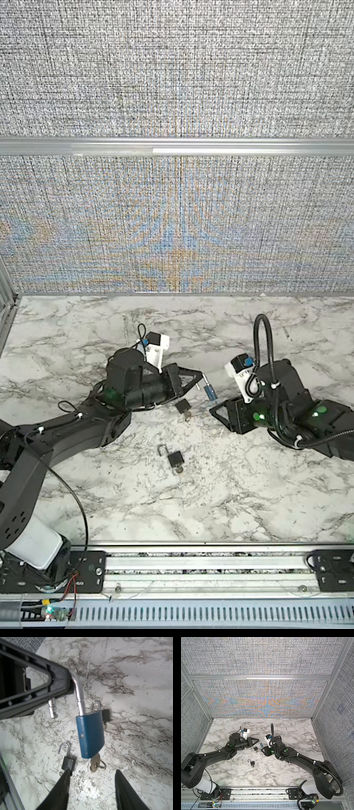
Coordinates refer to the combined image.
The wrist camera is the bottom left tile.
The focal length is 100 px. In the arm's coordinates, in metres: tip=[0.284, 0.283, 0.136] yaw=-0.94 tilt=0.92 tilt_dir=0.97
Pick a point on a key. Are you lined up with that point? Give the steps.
Key: pixel (95, 763)
Where the gripper would land if lowered vertically: (92, 775)
Error right in the image ≈ 0.006 m
Error up in the image ≈ 0.009 m
Image right, in the arm's axes = (cos(yaw), sin(yaw)) = (cos(-0.94), sin(-0.94)) = (0.590, -0.808)
Image up, in the arm's axes = (-sin(yaw), cos(yaw)) = (0.808, 0.590)
Move = error right × image right + error up × image up = 0.006 × (0.590, -0.808) + 0.009 × (0.808, 0.590) = (0.011, 0.000) m
Target = tip + move = (0.284, 0.283) + (0.011, 0.000) = (0.295, 0.283) m
Distance to move = √(0.011² + 0.000²) = 0.011 m
Lined up (within 0.02 m)? 0.011 < 0.02, so yes
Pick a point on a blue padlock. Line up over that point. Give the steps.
Blue padlock: pixel (90, 734)
Where the gripper would land if lowered vertically: (92, 775)
Error right in the image ≈ 0.010 m (measured parallel to the ground, though from here the point appears left of the landing spot)
Error up in the image ≈ 0.031 m
Image right, in the arm's axes = (cos(yaw), sin(yaw)) = (cos(-0.94), sin(-0.94)) = (0.590, -0.808)
Image up, in the arm's axes = (-sin(yaw), cos(yaw)) = (0.808, 0.590)
Move = error right × image right + error up × image up = 0.010 × (0.590, -0.808) + 0.031 × (0.808, 0.590) = (0.031, 0.010) m
Target = tip + move = (0.284, 0.283) + (0.031, 0.010) = (0.315, 0.293) m
Distance to move = √(0.031² + 0.010²) = 0.033 m
Lined up to begin with (within 0.02 m)? 0.033 ≥ 0.02, so no
